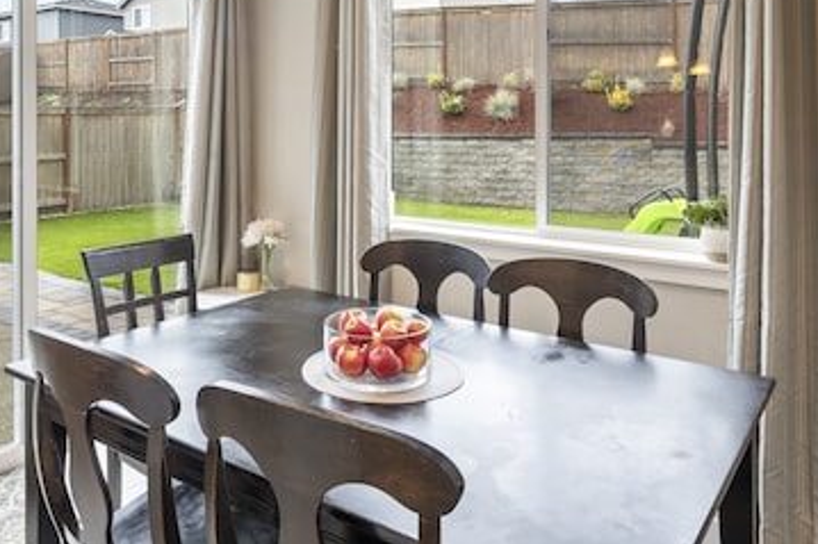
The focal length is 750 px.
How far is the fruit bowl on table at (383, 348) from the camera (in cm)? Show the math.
Edge pixels: (323, 348), (429, 348)
Physical size ≈ 24.9 cm
Apparent size = 429 − 323 = 106 px
Distance = focal length × physical size ÷ apparent size = 750 × 24.9 ÷ 106 = 176.2 cm
